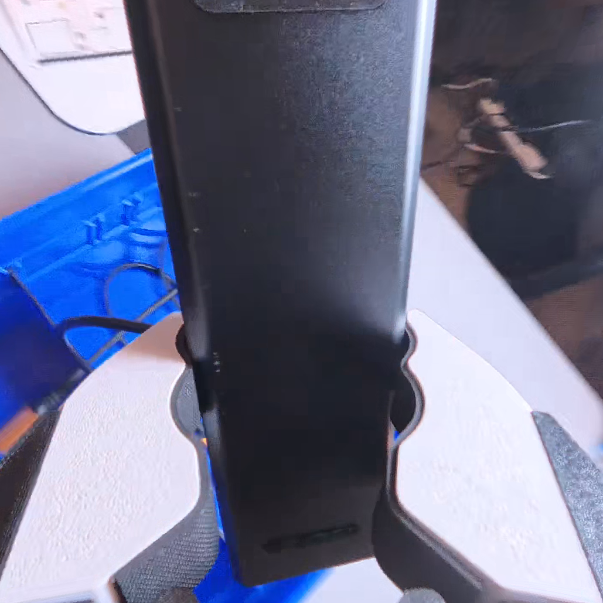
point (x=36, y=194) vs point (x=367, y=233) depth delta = 221 mm
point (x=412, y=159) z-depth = 90 mm
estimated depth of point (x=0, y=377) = 274 mm
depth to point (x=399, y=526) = 67 mm
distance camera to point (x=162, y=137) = 81 mm
